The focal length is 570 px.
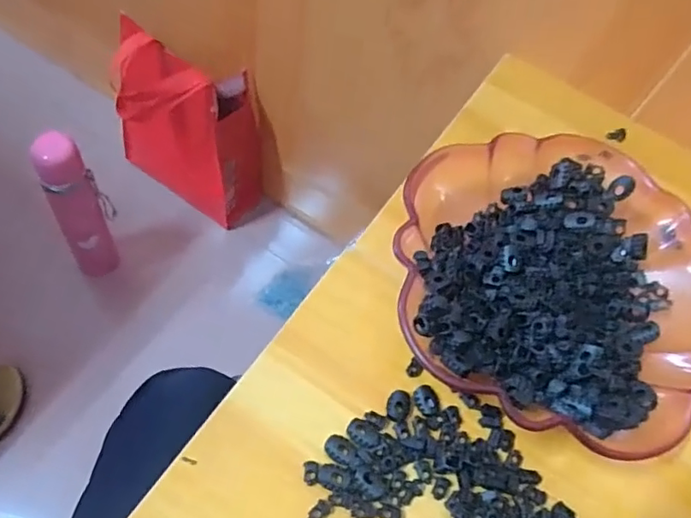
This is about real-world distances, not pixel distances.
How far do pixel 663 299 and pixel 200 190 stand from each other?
0.746m

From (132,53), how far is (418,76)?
43.2 centimetres

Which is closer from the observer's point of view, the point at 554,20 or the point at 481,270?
the point at 481,270

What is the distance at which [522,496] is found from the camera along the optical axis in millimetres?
388

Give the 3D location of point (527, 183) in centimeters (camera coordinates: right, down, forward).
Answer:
(15.0, -6.1, 49.4)

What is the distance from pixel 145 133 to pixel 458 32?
564mm

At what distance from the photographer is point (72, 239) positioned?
0.849 m

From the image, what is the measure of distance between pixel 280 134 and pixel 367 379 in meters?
0.610

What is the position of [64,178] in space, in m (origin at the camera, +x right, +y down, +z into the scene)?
(-0.377, -0.108, 0.756)

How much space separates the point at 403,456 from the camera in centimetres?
39.0

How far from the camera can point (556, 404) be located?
385mm

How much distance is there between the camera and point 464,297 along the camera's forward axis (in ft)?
1.394

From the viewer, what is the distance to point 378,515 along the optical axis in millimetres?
369

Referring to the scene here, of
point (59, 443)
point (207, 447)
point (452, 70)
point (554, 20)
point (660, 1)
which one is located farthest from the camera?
point (59, 443)

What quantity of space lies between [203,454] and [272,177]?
2.277ft

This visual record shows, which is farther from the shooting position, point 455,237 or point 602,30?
point 602,30

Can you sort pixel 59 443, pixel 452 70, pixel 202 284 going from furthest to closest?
pixel 202 284, pixel 59 443, pixel 452 70

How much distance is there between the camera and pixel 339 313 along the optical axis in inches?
17.68

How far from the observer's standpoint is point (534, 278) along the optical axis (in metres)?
0.448

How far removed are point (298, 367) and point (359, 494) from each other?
97 mm

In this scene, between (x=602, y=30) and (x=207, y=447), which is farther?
(x=602, y=30)

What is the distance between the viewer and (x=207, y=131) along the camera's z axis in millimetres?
905

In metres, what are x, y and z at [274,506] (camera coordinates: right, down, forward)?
(-0.047, 0.166, 0.371)
